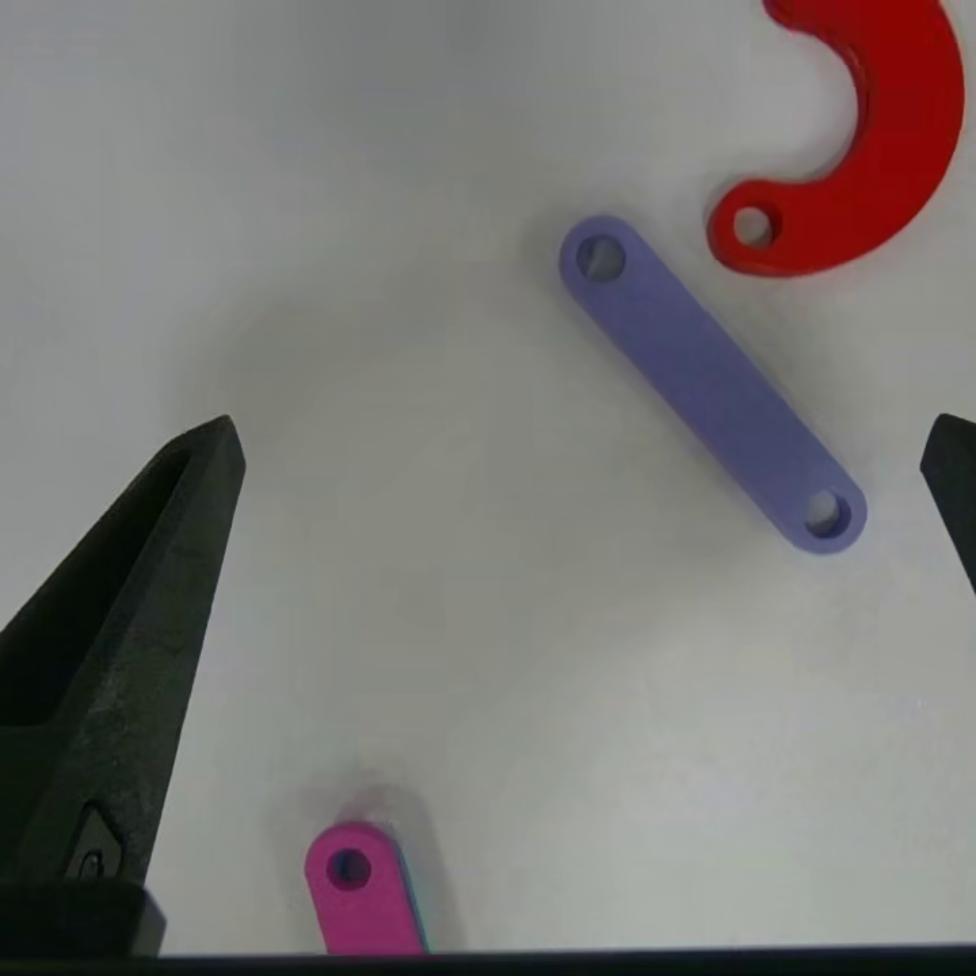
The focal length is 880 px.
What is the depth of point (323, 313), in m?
0.188
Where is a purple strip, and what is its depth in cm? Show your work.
Position in the image: (708, 387)
Endpoints: (573, 227), (849, 544)
Size in the image = sqrt((849 - 573)^2 + (544 - 227)^2) = 420 px
Physical size ≈ 8.7 cm
Distance = focal length * physical size / size in the image = 880 * 8.7 / 420 = 18.2 cm
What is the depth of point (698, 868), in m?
0.199
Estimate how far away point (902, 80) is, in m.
0.176
